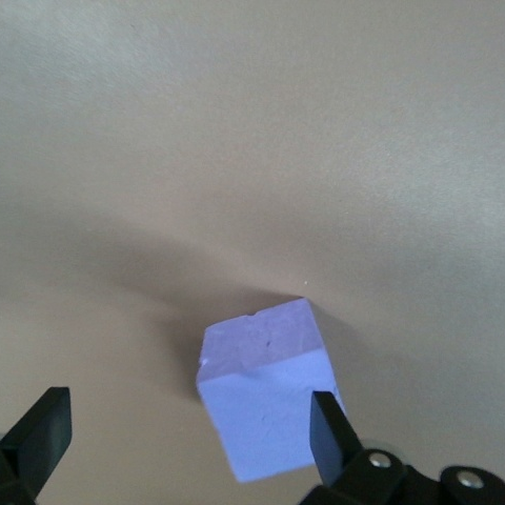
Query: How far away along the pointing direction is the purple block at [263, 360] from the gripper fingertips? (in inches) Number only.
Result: 0.8
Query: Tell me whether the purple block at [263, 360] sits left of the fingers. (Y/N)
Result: N
